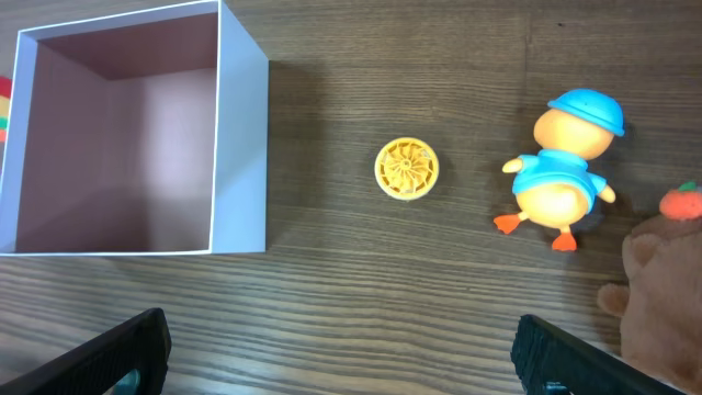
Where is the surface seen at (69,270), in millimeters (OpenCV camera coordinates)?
(-286, 76, 363)

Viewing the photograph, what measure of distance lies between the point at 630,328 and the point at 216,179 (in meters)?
0.306

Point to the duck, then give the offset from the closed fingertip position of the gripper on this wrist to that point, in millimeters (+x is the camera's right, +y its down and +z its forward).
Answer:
(559, 165), offset (152, -57, 158)

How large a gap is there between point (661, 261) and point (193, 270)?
1.202 ft

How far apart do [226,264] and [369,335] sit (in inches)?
5.71

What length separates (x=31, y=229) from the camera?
0.985 ft

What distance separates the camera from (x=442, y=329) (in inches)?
11.39

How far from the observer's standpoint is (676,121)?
279 millimetres

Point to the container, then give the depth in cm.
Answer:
(242, 143), 29.1 cm

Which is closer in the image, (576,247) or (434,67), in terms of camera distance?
(576,247)

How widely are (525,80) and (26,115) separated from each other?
0.427 m

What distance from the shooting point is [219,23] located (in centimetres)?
26.2

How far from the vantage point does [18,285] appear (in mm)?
371

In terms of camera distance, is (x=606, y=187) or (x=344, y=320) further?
(x=344, y=320)

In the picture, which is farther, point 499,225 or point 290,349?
point 290,349

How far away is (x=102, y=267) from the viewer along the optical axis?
35.6 centimetres

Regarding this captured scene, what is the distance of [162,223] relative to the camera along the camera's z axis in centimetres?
34.8

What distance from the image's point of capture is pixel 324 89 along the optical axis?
33.8 centimetres

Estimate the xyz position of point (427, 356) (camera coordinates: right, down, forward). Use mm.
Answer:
(65, 130, 289)
